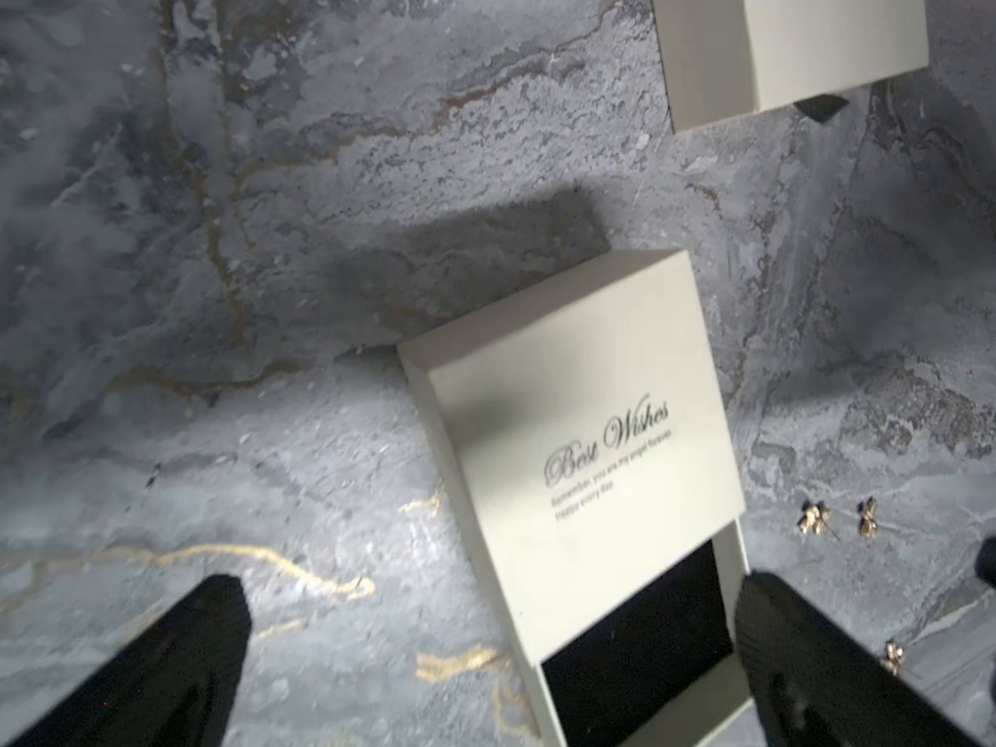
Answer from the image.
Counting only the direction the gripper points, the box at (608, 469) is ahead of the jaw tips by 0.043 m.
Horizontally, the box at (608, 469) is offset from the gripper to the right.
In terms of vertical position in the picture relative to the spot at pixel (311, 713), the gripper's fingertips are further up.
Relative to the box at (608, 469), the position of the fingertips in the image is lower.
